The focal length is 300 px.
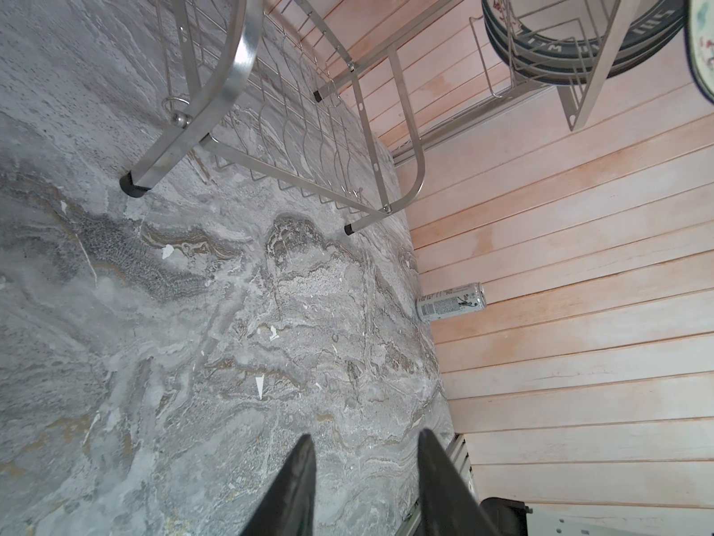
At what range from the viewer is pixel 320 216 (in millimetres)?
444

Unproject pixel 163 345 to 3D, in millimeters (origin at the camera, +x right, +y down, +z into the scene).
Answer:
(-138, 52, 218)

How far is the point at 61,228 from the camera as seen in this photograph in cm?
19.0

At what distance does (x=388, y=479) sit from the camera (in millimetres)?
409

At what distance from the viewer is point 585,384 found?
63.7 cm

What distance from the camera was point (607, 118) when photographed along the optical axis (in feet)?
2.179

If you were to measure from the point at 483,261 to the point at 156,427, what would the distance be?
2.423 ft

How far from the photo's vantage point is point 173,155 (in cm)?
20.2

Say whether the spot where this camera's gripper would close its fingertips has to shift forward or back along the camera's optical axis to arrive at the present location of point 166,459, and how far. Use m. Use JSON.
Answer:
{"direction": "forward", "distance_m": 0.107}

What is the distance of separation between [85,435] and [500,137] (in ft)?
2.936

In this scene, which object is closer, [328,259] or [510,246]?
[328,259]

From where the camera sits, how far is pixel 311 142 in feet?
1.578

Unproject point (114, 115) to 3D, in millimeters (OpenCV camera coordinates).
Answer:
(-182, -107, 236)

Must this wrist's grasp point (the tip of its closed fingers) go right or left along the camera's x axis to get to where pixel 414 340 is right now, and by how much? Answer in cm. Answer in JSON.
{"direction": "right", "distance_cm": 11.9}

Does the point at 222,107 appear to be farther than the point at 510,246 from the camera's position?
No

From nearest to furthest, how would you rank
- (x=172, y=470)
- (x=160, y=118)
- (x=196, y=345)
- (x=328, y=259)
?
(x=172, y=470) → (x=196, y=345) → (x=160, y=118) → (x=328, y=259)

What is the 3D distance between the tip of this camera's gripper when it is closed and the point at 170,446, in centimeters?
17.9

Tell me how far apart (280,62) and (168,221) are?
0.334 metres

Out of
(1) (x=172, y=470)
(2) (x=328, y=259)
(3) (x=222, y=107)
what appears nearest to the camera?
(3) (x=222, y=107)

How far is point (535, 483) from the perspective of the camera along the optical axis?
0.663m

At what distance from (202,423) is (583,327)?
0.754m

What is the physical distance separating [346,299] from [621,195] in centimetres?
65.4

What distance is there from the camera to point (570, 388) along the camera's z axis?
65.0cm

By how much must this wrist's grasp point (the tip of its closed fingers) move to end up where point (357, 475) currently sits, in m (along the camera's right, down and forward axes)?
(-0.001, 0.181, 0.265)

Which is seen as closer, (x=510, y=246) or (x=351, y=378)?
(x=351, y=378)

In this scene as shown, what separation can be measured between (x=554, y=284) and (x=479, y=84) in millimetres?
481

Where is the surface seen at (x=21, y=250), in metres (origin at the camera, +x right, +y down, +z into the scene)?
(-0.184, -0.009, 0.172)
